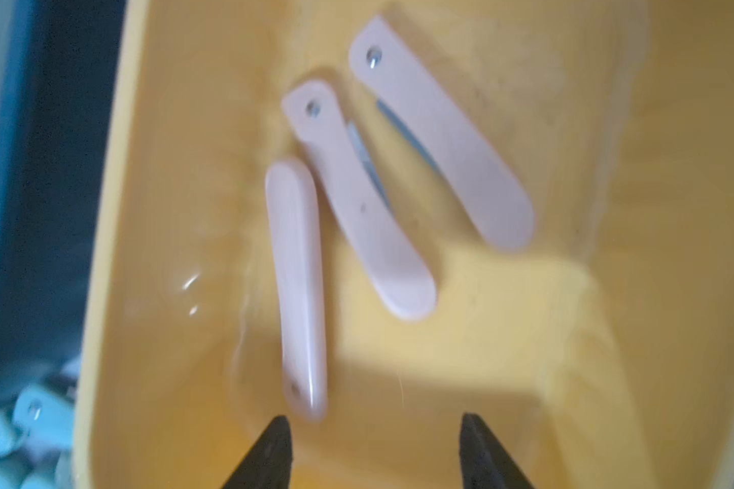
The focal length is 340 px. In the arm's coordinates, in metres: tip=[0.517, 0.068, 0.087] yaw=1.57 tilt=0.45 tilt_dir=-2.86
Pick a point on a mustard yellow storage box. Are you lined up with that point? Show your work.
Mustard yellow storage box: pixel (150, 201)
Going straight down, the gripper lands at: (395, 361)
Error right in the image ~ -0.065 m
Error up in the image ~ 0.060 m
Image right, in the arm's axes = (cos(yaw), sin(yaw)) = (cos(1.57), sin(1.57)) = (0.001, 1.000)
Image up, in the arm's axes = (-sin(yaw), cos(yaw)) = (-1.000, 0.001)
Move = error right * image right + error up * image up = -0.065 * (0.001, 1.000) + 0.060 * (-1.000, 0.001) = (-0.060, -0.065) m
Goal = tip + move = (0.517, 0.068) + (-0.060, -0.065) = (0.457, 0.003) m
Distance to move = sqrt((-0.060)**2 + (-0.065)**2) = 0.088 m
Lined up (within 0.02 m)? 0.088 >= 0.02, so no
